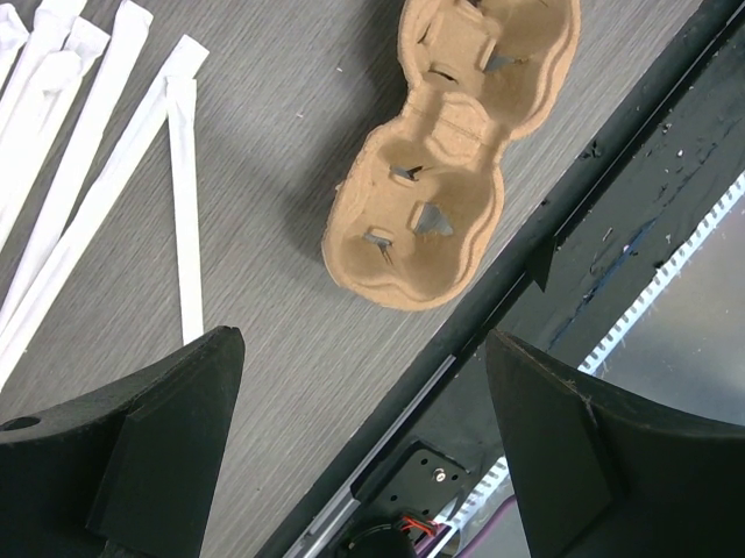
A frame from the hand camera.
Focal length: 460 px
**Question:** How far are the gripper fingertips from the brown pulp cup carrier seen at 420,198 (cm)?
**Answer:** Roughly 17.3 cm.

